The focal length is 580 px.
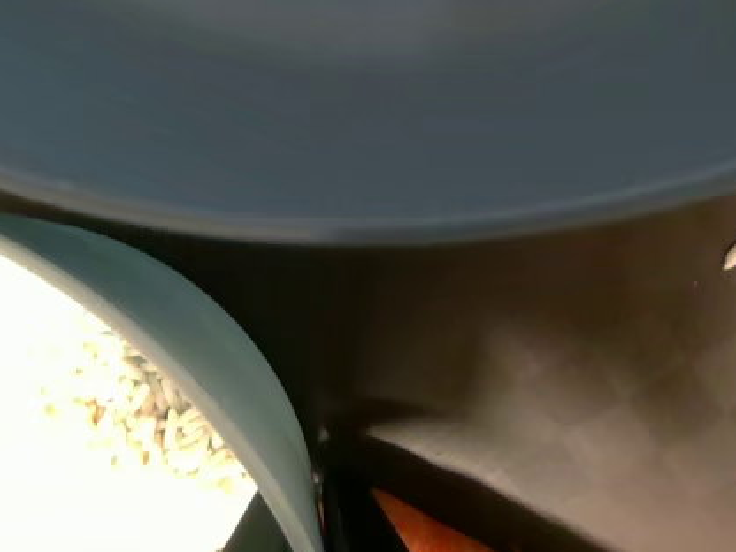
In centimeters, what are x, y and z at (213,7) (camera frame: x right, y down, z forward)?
(-2.4, -4.1, 8.7)

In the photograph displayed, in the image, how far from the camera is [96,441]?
0.09 meters

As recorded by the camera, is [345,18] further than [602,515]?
No

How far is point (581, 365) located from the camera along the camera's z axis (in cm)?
10.2

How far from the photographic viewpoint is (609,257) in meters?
0.10

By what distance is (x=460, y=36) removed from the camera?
8.5 cm

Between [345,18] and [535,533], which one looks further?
[535,533]

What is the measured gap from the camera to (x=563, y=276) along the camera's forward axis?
0.323 feet

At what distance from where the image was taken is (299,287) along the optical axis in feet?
0.33

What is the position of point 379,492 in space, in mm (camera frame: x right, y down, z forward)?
(2, 41, 108)

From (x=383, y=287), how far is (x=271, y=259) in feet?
0.07

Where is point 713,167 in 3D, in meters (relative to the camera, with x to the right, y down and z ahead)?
(0.028, -0.009, 0.050)

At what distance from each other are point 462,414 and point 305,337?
0.103 feet

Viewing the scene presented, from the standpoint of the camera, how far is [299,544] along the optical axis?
0.230 feet

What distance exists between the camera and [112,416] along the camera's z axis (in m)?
0.09

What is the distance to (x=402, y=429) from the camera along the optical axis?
10.5 cm

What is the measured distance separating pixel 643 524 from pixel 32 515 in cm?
11.2

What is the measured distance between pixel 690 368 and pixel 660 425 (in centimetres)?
1.1
